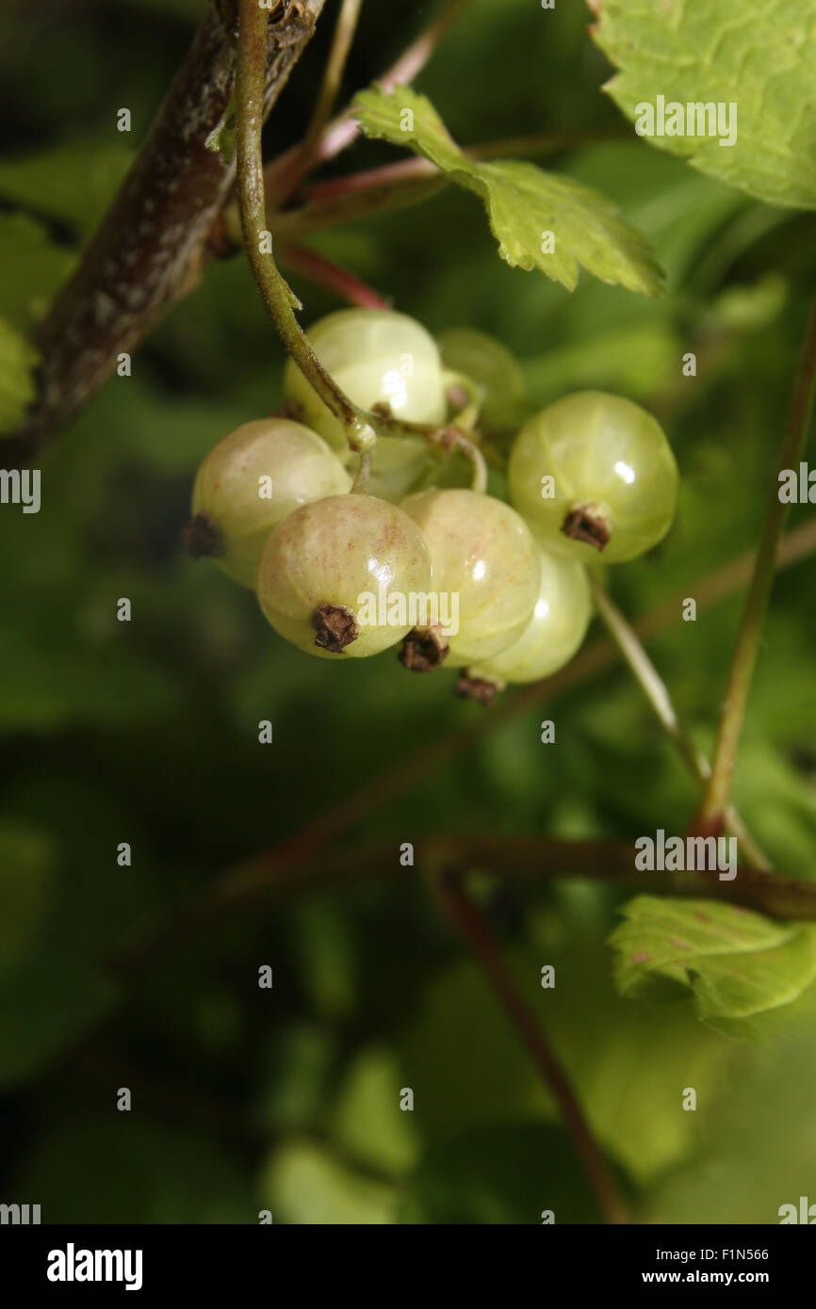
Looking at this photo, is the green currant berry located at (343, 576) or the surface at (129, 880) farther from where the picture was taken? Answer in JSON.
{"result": "surface at (129, 880)"}
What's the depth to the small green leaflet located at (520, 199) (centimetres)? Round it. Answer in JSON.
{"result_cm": 10}
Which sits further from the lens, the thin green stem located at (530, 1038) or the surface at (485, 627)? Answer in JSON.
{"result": "thin green stem located at (530, 1038)"}
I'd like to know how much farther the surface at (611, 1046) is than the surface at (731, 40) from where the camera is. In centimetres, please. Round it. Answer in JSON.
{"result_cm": 4}
